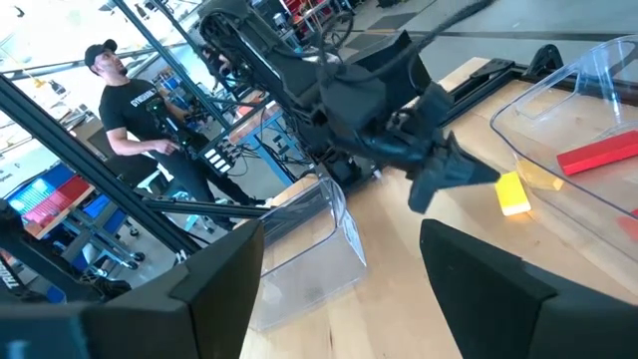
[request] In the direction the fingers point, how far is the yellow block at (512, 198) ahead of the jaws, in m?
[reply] about 0.264 metres
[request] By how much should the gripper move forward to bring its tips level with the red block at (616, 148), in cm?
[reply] about 25.3 centimetres
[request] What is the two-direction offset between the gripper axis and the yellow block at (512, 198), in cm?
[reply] 22.8 centimetres right / 10.8 centimetres down
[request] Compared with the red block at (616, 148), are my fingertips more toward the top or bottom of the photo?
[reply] bottom
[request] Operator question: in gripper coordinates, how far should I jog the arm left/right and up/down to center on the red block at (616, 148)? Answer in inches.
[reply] 12.8 inches right / 1.6 inches down
